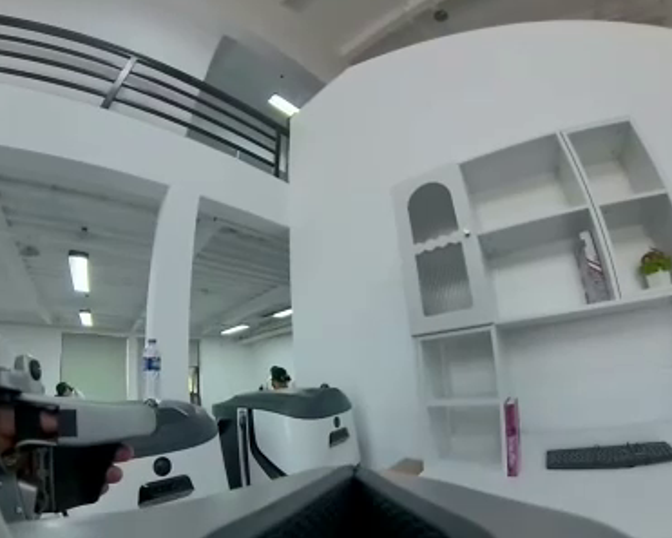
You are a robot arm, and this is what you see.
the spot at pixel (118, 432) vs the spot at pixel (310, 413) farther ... the spot at pixel (310, 413)
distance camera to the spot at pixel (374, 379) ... 1420 mm
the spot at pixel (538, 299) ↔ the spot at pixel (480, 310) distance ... 352 mm
